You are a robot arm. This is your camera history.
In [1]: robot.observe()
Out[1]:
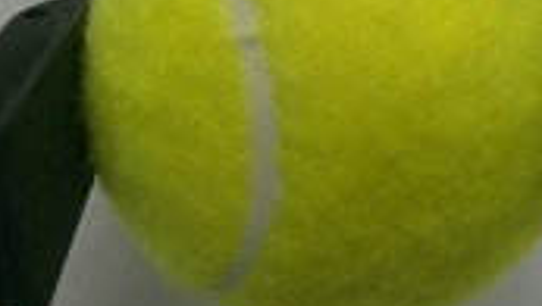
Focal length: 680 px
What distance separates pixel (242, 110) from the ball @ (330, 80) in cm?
Around 0.8 centimetres.
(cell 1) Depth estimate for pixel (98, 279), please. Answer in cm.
Around 13.2 centimetres.
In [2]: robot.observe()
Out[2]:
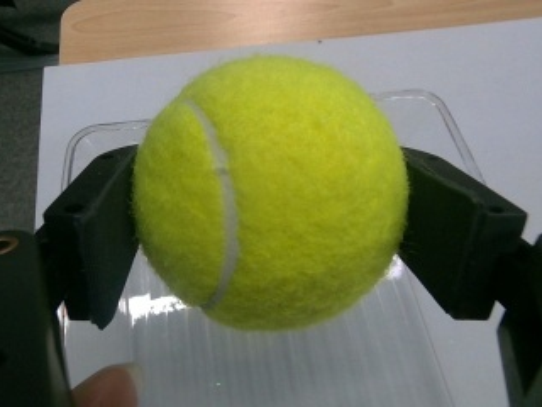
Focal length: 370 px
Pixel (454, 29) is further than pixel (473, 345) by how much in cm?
Around 10.9 centimetres.
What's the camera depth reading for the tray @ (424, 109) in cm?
Around 16.8 centimetres.
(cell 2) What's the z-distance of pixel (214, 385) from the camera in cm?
Around 17.3 centimetres.
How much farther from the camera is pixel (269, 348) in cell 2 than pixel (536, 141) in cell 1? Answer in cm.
11.6 centimetres.
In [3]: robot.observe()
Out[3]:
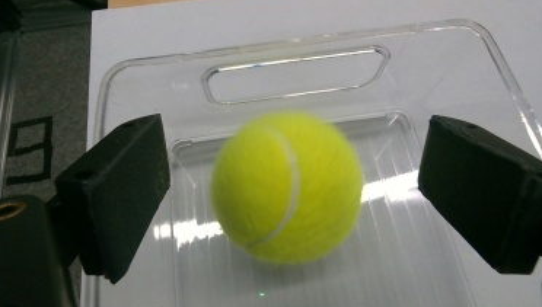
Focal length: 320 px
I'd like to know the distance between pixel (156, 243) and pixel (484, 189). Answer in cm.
Around 15.4 centimetres.
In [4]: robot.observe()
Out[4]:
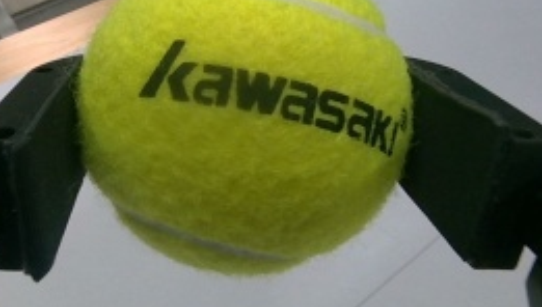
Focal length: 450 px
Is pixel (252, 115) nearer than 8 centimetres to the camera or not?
Yes.
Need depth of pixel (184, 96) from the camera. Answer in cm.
Around 6.0 centimetres.
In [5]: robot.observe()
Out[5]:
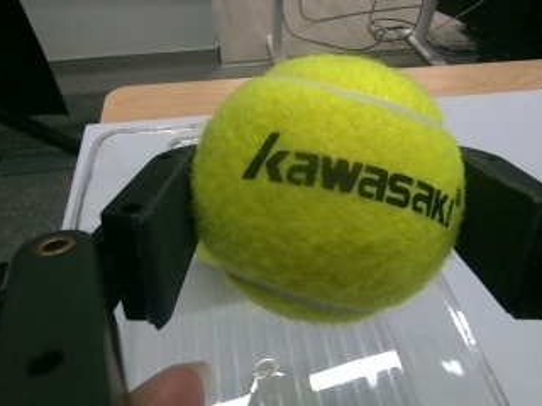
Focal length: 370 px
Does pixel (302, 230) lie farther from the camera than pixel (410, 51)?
No.
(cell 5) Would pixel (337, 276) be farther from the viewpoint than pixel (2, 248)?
No.
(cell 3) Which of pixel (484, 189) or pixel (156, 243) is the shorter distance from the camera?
Pixel (484, 189).
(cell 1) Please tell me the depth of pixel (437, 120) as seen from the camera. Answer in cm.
Around 6.0 centimetres.
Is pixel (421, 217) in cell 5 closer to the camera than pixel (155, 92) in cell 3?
Yes.
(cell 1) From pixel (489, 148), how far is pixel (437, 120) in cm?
Around 0.7 centimetres.
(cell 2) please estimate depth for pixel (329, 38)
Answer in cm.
Around 31.8 centimetres.
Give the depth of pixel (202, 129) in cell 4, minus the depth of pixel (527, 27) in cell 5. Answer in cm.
-140.8 centimetres.
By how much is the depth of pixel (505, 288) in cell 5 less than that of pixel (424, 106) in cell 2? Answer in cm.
9.0 centimetres.
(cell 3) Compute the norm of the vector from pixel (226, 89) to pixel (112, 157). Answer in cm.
Around 14.1 centimetres.
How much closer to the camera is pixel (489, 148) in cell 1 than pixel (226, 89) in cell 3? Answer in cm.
14.5 centimetres.
